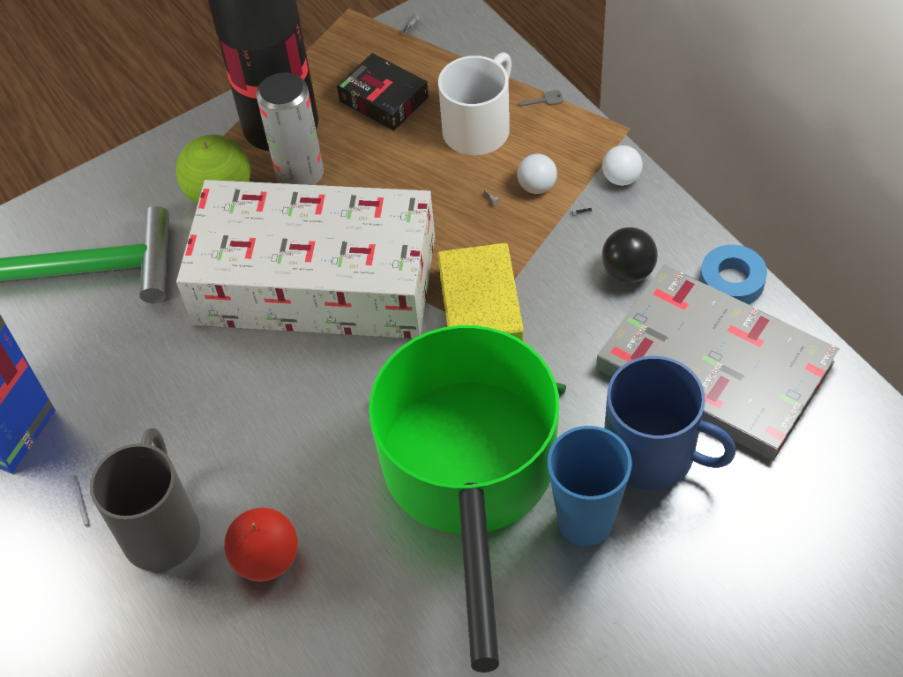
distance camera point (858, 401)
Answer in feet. 4.2
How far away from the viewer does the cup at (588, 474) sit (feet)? 3.9
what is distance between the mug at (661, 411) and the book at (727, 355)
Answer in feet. 0.3
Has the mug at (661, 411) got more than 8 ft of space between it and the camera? nope
